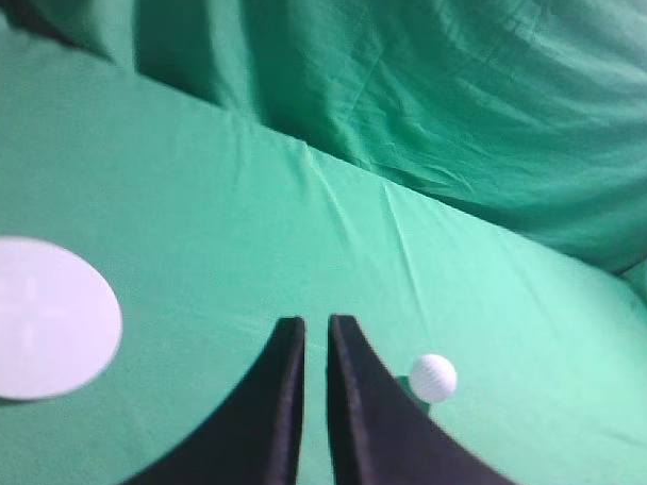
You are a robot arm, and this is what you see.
which way to nudge the arm for the flat white round plate @ (37, 317), left or right
Tell me briefly. -> Left, as far as I can tell.
How far forward of the tool tip is the flat white round plate @ (37, 317), along the tool axis (inches)? Tell me briefly. -> Roughly 7 inches.
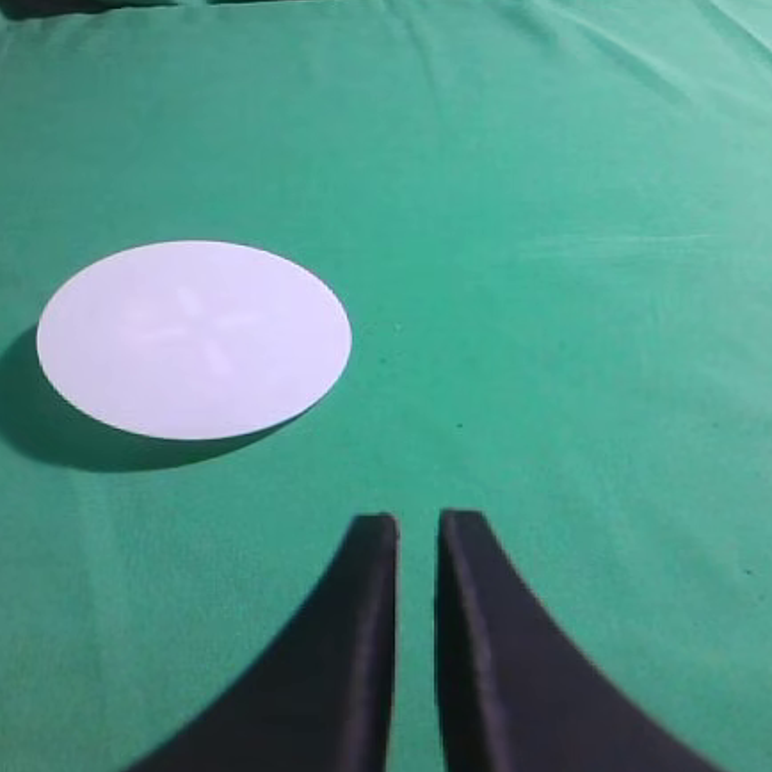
which way to nudge the arm for the flat white round plate @ (193, 338), left or right
Tell me briefly. -> Left, as far as I can tell.
How far forward of the tool tip is the flat white round plate @ (193, 338), along the tool axis (inches)? Tell me briefly. -> Roughly 9 inches.
